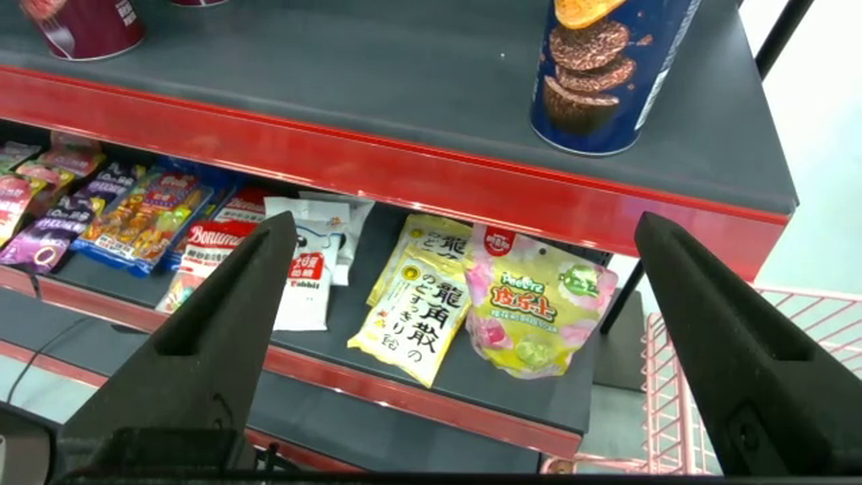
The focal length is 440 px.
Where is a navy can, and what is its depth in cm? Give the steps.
Pixel: (612, 38)
Edges: (541, 59), (663, 81)
Apparent span = √((663 − 541)² + (81 − 59)²) = 124 px
Actual span ≈ 6.4 cm
Depth = focal length × actual span / apparent span = 440 × 6.4 / 124 = 22.7 cm
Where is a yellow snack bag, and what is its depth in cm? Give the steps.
Pixel: (411, 325)
Edges: (389, 363), (443, 255)
Apparent span = √((443 − 389)² + (363 − 255)²) = 121 px
Actual span ≈ 18.5 cm
Depth = focal length × actual span / apparent span = 440 × 18.5 / 121 = 67.3 cm
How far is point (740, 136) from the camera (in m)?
0.27
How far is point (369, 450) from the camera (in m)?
0.93
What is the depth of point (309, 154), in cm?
28.8
